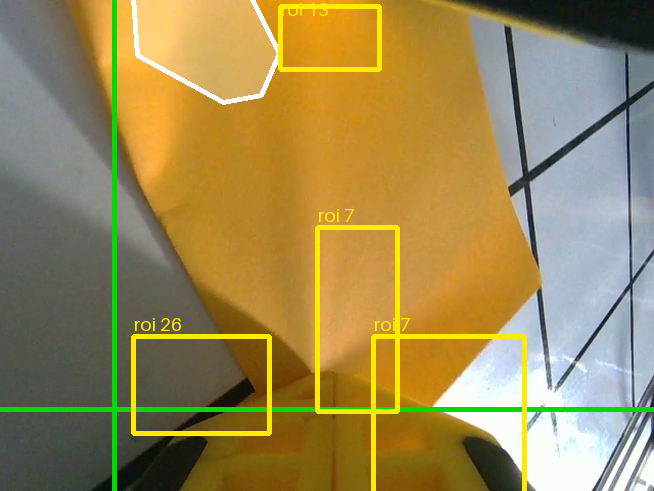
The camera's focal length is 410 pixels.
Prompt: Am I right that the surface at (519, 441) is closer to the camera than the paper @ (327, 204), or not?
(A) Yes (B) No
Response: B

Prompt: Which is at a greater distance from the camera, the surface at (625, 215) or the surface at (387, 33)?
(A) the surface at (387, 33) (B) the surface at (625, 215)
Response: B

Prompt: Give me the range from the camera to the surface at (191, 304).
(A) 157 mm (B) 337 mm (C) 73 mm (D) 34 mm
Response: C

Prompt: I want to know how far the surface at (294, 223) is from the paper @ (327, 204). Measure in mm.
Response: 9 mm

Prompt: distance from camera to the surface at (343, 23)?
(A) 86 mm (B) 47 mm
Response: A

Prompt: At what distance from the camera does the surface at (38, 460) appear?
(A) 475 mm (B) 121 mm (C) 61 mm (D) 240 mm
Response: C

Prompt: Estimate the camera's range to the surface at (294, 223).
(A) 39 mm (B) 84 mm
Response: B

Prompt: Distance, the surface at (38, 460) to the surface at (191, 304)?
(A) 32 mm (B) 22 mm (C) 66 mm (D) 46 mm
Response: A

